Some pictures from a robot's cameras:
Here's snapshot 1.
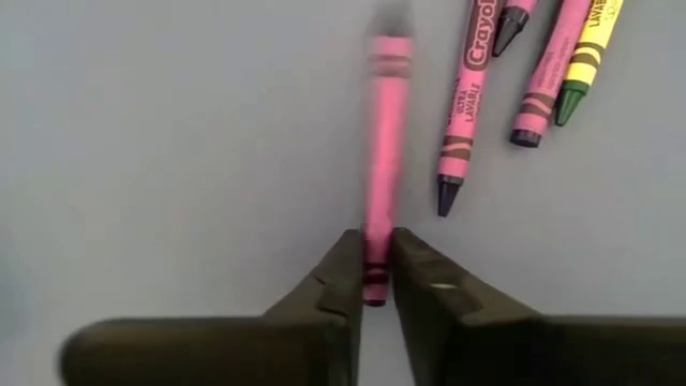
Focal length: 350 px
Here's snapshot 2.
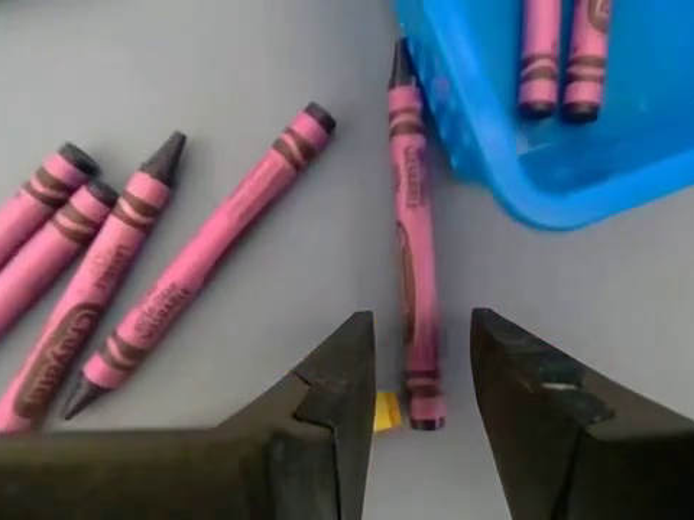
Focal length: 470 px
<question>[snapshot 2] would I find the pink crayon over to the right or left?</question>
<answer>left</answer>
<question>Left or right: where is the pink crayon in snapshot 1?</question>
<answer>right</answer>
